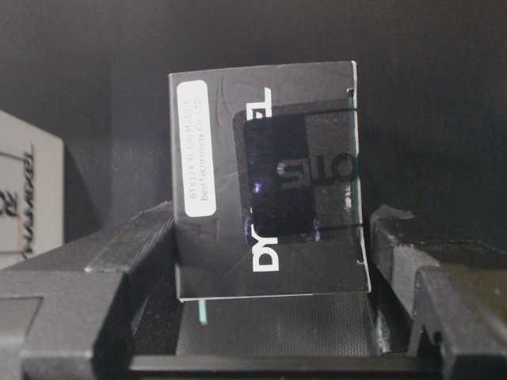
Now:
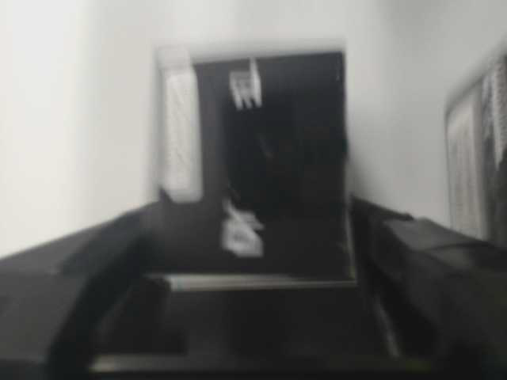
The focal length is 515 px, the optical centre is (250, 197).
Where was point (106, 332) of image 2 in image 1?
on the gripper
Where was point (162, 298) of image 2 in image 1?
on the gripper
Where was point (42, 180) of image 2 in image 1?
out of view
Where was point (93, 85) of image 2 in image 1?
out of view
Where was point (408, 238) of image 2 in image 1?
on the gripper
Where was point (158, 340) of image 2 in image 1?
moved
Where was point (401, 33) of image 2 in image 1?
out of view
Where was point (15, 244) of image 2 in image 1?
out of view
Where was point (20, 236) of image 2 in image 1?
out of view
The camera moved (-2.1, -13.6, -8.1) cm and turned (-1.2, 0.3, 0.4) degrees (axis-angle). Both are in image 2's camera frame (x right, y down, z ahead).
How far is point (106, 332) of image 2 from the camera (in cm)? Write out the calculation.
Same point in image 1: it moves with the camera, so can't triangulate
Depth ≈ 11.9 cm
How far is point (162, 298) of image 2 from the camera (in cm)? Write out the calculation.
Same point in image 1: it moves with the camera, so can't triangulate
Depth ≈ 11.3 cm
